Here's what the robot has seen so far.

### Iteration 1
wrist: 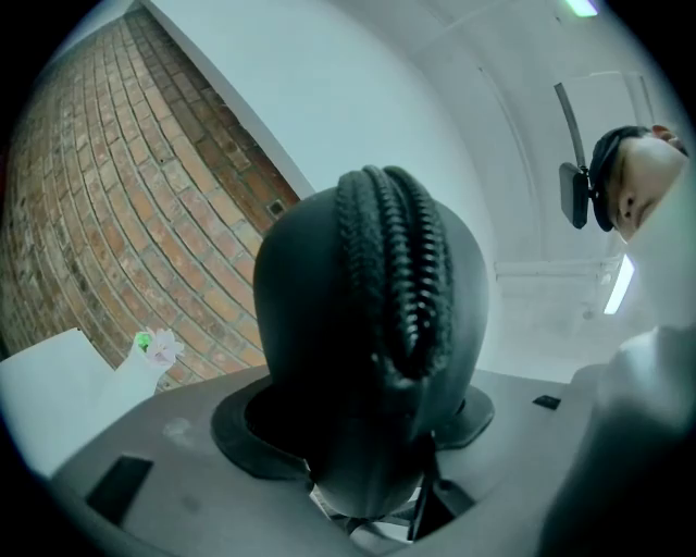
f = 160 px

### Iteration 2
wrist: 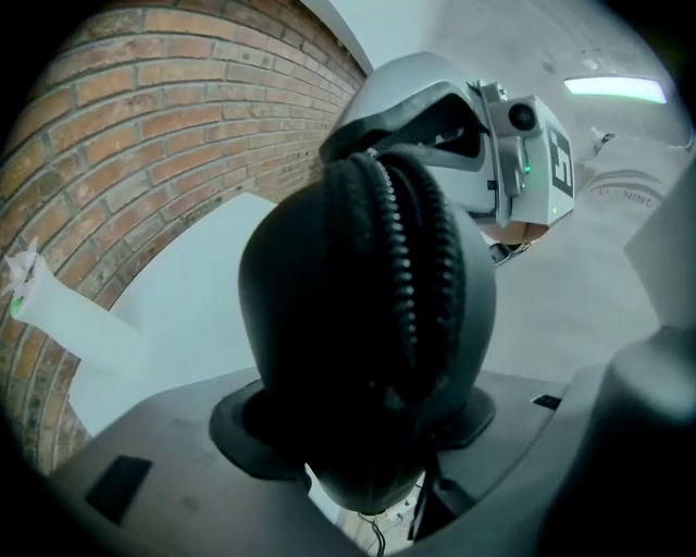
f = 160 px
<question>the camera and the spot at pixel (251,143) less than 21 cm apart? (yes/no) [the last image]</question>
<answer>No.</answer>
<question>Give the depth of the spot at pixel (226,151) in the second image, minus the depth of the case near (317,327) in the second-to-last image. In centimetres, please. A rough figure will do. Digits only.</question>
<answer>31</answer>
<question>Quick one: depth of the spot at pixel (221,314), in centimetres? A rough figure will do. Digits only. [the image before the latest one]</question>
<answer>36</answer>
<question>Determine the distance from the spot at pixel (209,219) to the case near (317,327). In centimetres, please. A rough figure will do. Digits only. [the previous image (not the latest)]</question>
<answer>48</answer>
